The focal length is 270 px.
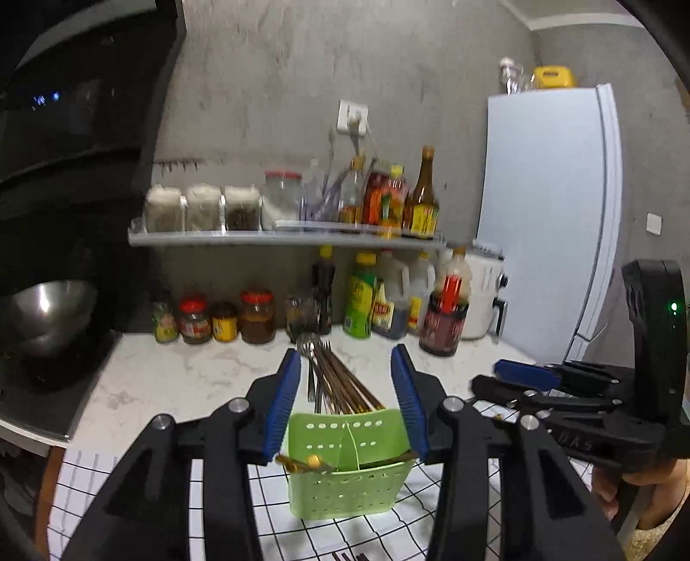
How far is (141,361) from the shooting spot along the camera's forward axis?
47.4 cm

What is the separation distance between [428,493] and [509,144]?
1.030 m

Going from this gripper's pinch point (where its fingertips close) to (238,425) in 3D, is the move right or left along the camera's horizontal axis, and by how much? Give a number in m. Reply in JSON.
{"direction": "left", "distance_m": 0.035}

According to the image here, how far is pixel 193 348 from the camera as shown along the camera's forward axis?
1.886 feet

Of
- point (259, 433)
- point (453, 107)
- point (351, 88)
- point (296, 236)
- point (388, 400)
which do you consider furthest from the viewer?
point (453, 107)

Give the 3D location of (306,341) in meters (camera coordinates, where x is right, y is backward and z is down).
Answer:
(-0.094, -0.645, 0.125)

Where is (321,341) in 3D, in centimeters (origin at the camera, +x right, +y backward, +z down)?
(-5.8, -66.7, 12.8)

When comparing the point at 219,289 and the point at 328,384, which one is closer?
the point at 328,384

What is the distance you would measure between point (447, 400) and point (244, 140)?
0.680m

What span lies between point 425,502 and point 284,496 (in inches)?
7.63

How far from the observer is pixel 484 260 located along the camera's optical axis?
699 millimetres

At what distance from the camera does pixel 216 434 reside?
6.8 cm

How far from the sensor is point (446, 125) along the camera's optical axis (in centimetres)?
73.5

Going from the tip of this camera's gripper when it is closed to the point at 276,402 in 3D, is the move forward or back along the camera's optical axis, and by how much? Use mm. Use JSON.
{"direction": "back", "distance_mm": 41}

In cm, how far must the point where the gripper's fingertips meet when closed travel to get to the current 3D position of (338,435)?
21.6

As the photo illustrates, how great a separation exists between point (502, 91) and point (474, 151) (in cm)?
41.3

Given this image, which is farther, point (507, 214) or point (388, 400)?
point (507, 214)

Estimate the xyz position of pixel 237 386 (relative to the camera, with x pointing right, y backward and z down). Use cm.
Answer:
(-21.7, -48.6, 19.4)

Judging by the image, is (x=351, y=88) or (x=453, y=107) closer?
(x=351, y=88)

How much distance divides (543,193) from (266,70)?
2.908 ft

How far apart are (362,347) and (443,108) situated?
32.60 inches

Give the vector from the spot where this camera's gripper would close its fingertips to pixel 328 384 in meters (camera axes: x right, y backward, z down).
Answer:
(-0.033, -0.394, 0.158)

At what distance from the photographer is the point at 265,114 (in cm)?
54.1

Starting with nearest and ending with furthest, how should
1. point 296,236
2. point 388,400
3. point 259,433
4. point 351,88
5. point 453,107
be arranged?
point 259,433, point 388,400, point 296,236, point 351,88, point 453,107

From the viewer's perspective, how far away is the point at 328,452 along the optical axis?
295mm

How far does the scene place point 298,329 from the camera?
678 millimetres

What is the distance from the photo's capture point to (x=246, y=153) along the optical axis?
1.842ft
